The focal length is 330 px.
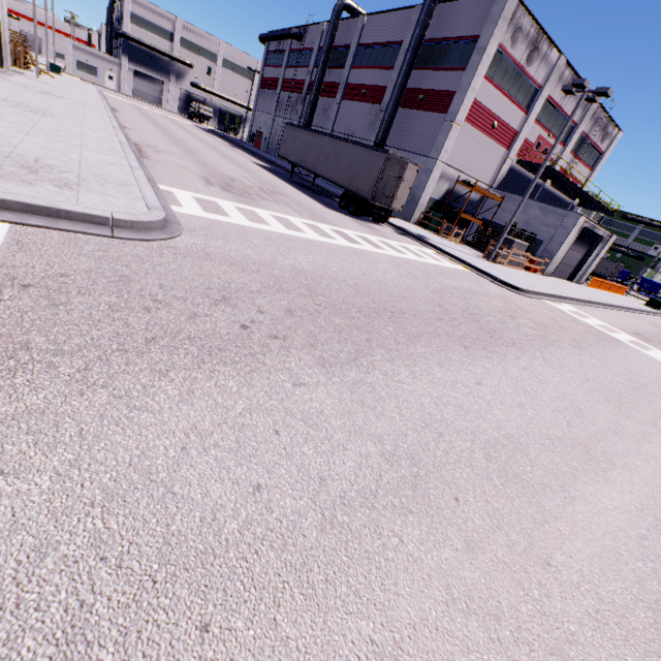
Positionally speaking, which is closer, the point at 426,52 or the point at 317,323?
the point at 317,323

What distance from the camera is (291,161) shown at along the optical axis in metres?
27.8

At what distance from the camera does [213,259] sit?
684cm

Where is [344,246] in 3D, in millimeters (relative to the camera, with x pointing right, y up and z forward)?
(517, 3122, 12258)

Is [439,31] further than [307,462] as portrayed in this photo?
Yes

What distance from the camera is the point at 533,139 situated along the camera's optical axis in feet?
96.3

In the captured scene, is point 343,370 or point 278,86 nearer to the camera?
point 343,370

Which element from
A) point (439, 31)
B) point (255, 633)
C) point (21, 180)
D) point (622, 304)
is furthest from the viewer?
point (622, 304)

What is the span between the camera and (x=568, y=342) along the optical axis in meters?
11.1

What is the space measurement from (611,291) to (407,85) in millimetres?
31927

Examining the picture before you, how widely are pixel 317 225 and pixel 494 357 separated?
932 centimetres

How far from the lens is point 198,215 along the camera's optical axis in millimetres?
9312

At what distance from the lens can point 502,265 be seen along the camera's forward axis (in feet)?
74.2

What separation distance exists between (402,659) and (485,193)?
3080 centimetres

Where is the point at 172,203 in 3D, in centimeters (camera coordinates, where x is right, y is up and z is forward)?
(-449, 361, 942)

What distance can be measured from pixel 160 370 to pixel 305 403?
1645 millimetres

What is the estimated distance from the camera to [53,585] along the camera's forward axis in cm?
187

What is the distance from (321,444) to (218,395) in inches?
48.5

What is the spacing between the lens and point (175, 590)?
2.03 m

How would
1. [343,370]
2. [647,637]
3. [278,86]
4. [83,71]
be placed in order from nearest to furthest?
[647,637]
[343,370]
[278,86]
[83,71]

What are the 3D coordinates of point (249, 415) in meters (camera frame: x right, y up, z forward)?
(-0.85, -0.89, 3.47)

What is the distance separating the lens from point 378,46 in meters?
30.4

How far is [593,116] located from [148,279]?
43385 millimetres
